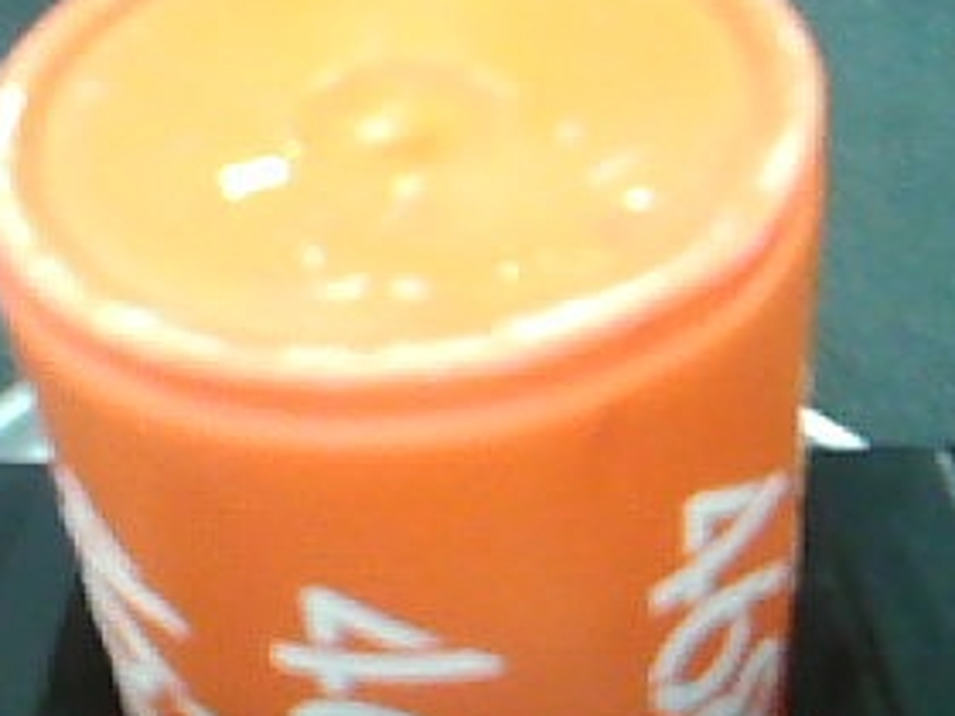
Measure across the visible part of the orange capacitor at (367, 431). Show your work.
Actual size ≈ 3.6 cm
Edges: (46, 431), (799, 431)
Size in the image = 799 - 46 = 753 px
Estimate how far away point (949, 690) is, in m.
0.090
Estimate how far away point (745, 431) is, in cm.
7.8
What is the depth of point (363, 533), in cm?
7.3
